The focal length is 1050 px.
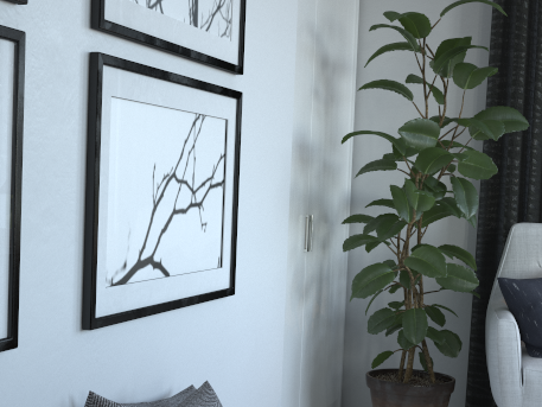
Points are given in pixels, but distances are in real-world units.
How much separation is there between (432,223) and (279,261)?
1.27 metres

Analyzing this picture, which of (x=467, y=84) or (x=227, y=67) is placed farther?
(x=467, y=84)

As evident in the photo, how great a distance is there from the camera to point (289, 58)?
314 cm

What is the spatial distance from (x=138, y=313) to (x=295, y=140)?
1538 millimetres

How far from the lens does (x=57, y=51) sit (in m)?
1.85

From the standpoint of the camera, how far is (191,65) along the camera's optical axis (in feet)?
7.98

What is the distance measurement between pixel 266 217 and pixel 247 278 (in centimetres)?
22

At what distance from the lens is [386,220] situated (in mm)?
3658

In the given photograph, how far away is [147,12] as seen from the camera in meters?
2.16

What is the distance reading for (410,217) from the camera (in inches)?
137

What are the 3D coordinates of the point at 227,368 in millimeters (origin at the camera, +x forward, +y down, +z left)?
(2745, 434, 115)

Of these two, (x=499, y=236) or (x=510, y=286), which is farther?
(x=499, y=236)

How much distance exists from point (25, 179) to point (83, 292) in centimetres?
30

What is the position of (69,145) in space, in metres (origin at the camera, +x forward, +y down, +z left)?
(1.91, -0.11, 0.37)

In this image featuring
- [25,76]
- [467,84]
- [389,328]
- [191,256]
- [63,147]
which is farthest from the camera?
[389,328]

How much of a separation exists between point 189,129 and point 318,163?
1.52m

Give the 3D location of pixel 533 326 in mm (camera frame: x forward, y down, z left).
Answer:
(3483, 407, -862)

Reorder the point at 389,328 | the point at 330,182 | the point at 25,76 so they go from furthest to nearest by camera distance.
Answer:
1. the point at 330,182
2. the point at 389,328
3. the point at 25,76

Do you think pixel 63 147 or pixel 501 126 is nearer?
pixel 63 147

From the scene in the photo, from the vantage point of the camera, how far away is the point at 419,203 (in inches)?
134

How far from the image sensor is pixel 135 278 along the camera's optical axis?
2153 millimetres

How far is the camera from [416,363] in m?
4.25

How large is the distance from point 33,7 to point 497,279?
2.19m
